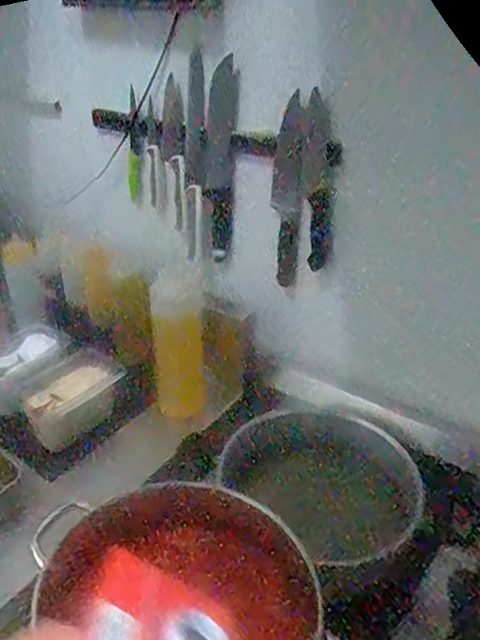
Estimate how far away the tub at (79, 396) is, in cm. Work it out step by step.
Edges: (34, 436), (116, 364)
Real size: about 16.8 cm
Size in the image = sqrt((116 - 34)^2 + (436 - 364)^2) = 109 px
Focal length: about 590 px
Depth = focal length * real size / size in the image = 590 * 16.8 / 109 = 90.9 cm
